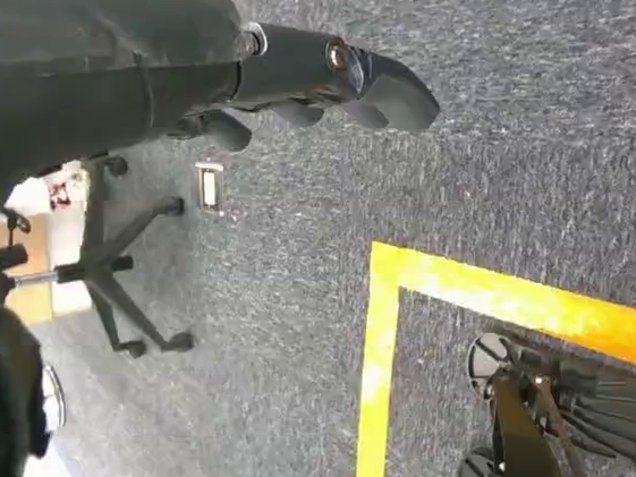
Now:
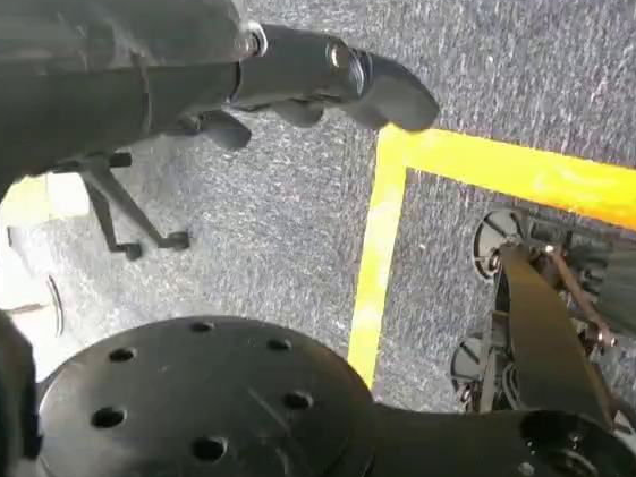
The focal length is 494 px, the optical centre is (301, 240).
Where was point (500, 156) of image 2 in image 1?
[485, 282]
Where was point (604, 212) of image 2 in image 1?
[587, 339]
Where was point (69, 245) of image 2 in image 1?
[72, 338]
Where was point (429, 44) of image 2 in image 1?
[410, 176]
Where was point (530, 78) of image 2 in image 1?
[505, 213]
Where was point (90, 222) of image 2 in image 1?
[93, 319]
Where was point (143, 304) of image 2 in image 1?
[148, 401]
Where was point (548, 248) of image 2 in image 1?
[537, 379]
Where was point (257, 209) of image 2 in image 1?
[259, 315]
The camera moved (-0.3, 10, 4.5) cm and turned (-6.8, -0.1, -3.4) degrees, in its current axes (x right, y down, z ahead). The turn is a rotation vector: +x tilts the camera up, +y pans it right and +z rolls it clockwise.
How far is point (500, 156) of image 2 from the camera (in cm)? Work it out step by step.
In image 1: (485, 282)
Lens distortion: small
Corrected for the turn = (485, 282) rotated by (6.8, 0.1, 3.4) degrees = (484, 234)
Disparity in y = 234 − 156 = 78 px
Pixels from centre = 234 − 240 = -6 px
Depth = (focal length × move down − pixels from centre × move ahead) ÷ disparity = (494 × 10 − (-6) × 4.5) ÷ 78 = (4940 − (-27)) ÷ 78 = 4967 ÷ 78 = 63.7 cm
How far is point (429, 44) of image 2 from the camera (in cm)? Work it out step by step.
In image 1: (410, 176)
Lens distortion: small
Corrected for the turn = (410, 176) rotated by (6.8, 0.1, 3.4) degrees = (419, 122)
Disparity in y = 122 − 44 = 78 px
Pixels from centre = 122 − 240 = -118 px
Depth = (focal length × move down − pixels from centre × move ahead) ÷ disparity = (494 × 10 − (-118) × 4.5) ÷ 78 = (4940 − (-531)) ÷ 78 = 5471 ÷ 78 = 70.1 cm
